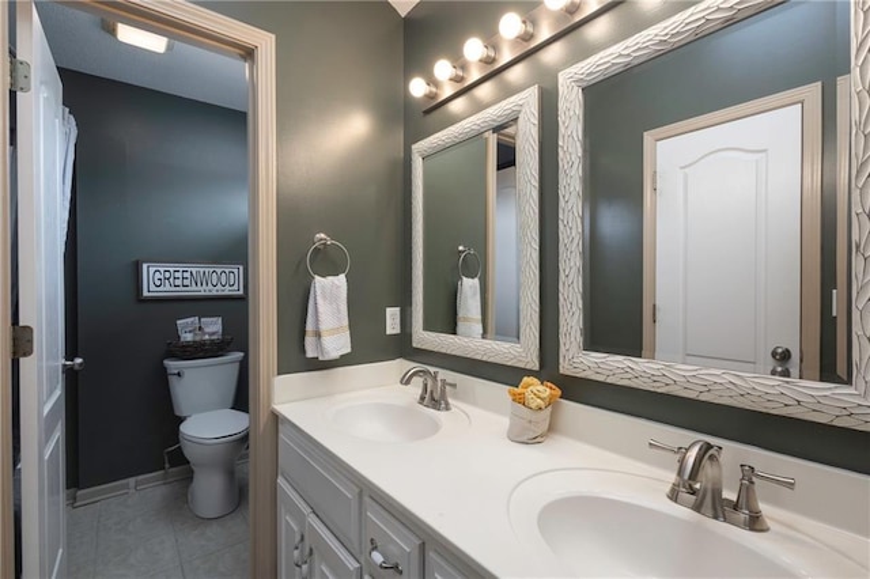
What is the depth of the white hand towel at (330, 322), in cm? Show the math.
Endpoints: (323, 276), (328, 360)
Physical size ≈ 30.4 cm
Size in the image = √((328 - 323)² + (360 - 276)²) = 84 px
Focal length ≈ 400 px
Depth = focal length · physical size / size in the image = 400 · 30.4 / 84 = 144.8 cm
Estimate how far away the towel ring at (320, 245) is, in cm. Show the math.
Endpoints: (305, 258), (350, 259)
Physical size ≈ 16.9 cm
Size in the image = √((350 - 305)² + (259 - 258)²) = 45 px
Depth = focal length · physical size / size in the image = 400 · 16.9 / 45 = 150.2 cm
